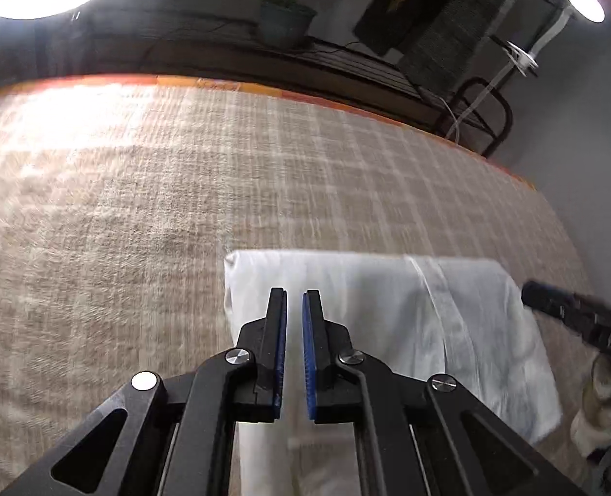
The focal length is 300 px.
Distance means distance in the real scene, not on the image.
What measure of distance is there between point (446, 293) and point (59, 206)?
33.3 centimetres

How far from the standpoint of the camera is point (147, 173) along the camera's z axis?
0.725ft

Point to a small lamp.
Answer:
(584, 6)

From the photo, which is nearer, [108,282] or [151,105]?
[108,282]

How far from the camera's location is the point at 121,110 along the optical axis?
24.9cm

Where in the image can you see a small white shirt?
(394,304)

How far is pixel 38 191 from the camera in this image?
0.177 meters

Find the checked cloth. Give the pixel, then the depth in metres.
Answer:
(97, 231), 0.182 metres

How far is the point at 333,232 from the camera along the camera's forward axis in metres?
0.257

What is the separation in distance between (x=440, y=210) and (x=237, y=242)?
0.244 m

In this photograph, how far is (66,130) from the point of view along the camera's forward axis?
217mm

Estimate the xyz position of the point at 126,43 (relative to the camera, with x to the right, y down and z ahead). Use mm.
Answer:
(-425, -479, 492)

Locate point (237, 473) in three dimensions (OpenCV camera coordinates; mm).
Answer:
(-38, 136, 138)

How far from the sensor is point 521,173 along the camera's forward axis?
1.143m

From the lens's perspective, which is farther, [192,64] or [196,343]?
[192,64]

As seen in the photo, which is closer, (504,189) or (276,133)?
(276,133)

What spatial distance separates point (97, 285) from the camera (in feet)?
0.540

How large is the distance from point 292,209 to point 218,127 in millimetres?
121

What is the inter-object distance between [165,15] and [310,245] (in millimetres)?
829

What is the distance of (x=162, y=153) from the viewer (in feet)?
0.776
